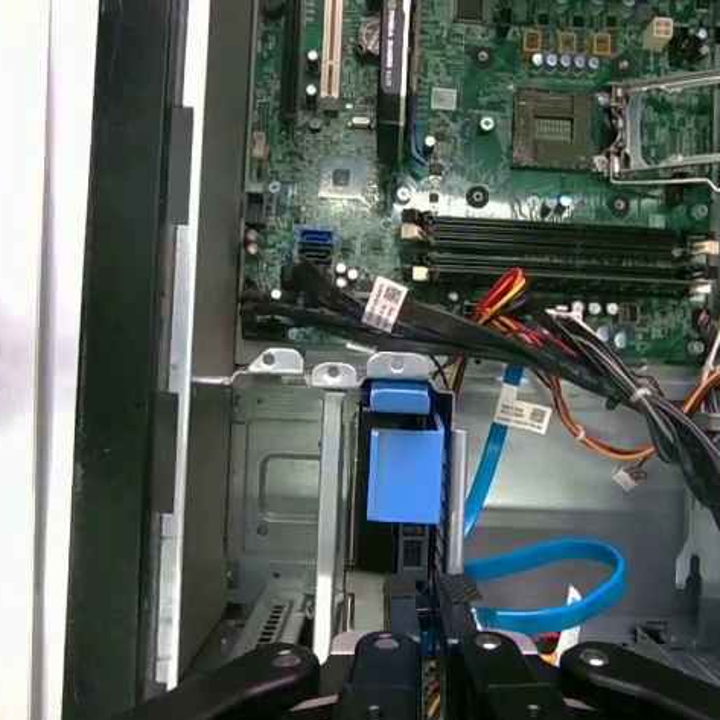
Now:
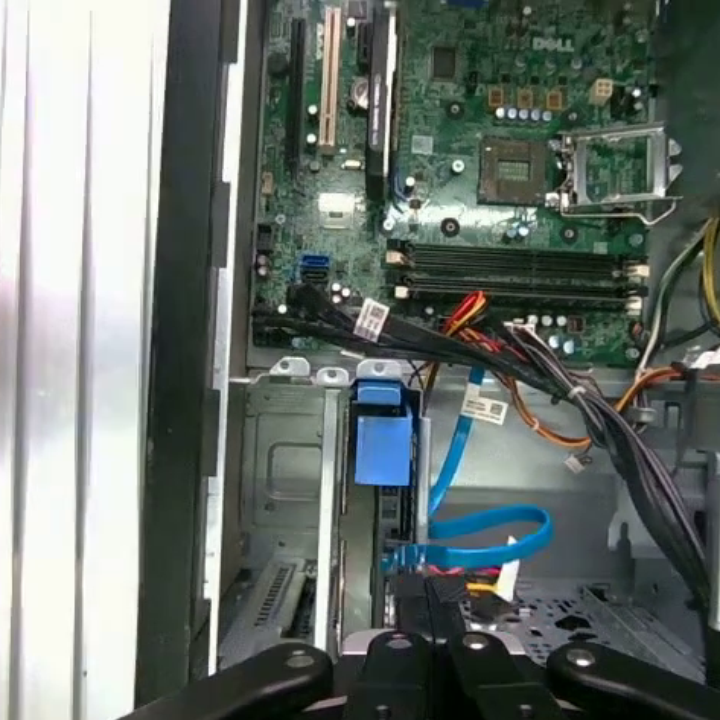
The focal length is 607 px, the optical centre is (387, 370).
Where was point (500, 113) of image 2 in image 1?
[537, 60]
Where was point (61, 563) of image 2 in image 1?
[18, 596]
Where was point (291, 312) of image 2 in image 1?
[287, 298]
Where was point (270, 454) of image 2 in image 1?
[263, 468]
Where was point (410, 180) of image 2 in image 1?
[429, 140]
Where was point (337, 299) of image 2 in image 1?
[342, 282]
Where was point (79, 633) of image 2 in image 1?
[39, 679]
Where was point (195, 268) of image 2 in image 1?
[143, 225]
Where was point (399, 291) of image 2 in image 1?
[417, 272]
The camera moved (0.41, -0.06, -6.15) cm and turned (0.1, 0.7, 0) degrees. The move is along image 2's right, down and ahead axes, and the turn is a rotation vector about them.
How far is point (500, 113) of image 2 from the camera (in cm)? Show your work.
Match in image 1: (537, 60)
Lens distortion: small
Without the rotation = (537, 60) rotated by (-0.1, -0.7, 0) degrees = (529, 62)
Disparity in y = 62 - 113 = -51 px
Pixels from centre = 62 - 370 = -308 px
Depth = (focal length × move down - pixels from centre × move ahead) / disparity = (607 × (-0.06) - (-308) × (-6.15)) / (-51) = (-36.42 - 1894.2) / (-51) = -1930.62 / (-51) = 37.9 cm
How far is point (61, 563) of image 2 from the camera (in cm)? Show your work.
Match in image 1: (18, 596)
Lens distortion: small
Without the rotation = (18, 596) rotated by (-0.1, -0.7, 0) degrees = (8, 599)
Disparity in x = 8 - 61 = -53 px
Pixels from centre = 8 - 387 = -379 px
Depth = (focal length × move right - pixels from centre × move ahead) / disparity = (607 × 0.41 - (-379) × (-6.15)) / (-53) = (248.87 - 2330.85) / (-53) = -2081.98 / (-53) = 39.3 cm
